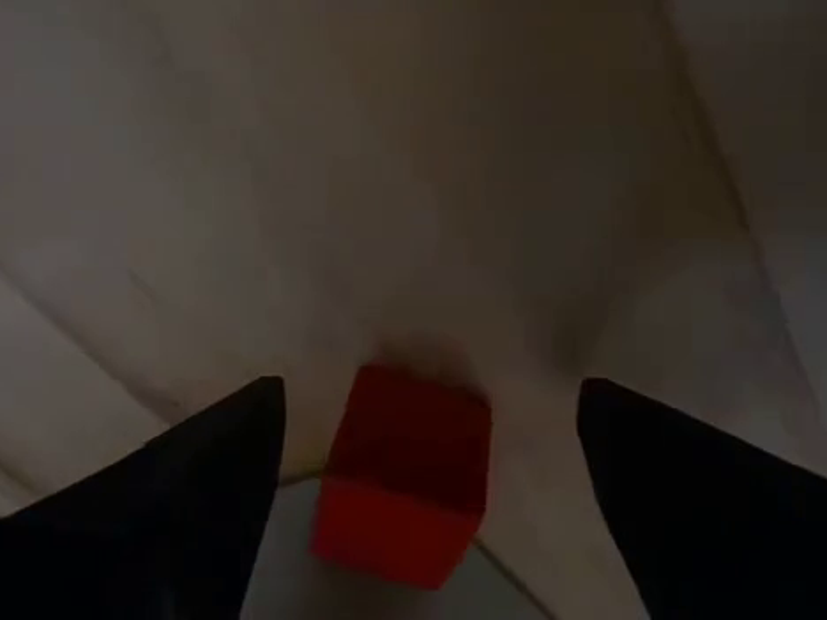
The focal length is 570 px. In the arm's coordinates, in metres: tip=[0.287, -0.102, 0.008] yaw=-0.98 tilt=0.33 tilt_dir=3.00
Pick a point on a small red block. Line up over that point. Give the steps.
Small red block: pixel (405, 470)
Going straight down, the gripper lands at: (448, 361)
Error right in the picture ≈ -0.004 m
Error up in the picture ≈ -0.007 m
Picture right, in the arm's axes = (cos(yaw), sin(yaw)) = (cos(-0.98), sin(-0.98)) = (0.557, -0.830)
Picture up, in the arm's axes = (-sin(yaw), cos(yaw)) = (0.830, 0.557)
Move = error right × picture right + error up × picture up = -0.004 × (0.557, -0.830) + (-0.007) × (0.830, 0.557) = (-0.008, -0.001) m
New position = tip + move = (0.287, -0.102) + (-0.008, -0.001) = (0.279, -0.103) m
Length of the move = √((-0.008)² + (-0.001)²) = 0.008 m
Lined up to begin with (within 0.02 m)? 0.008 < 0.02, so yes
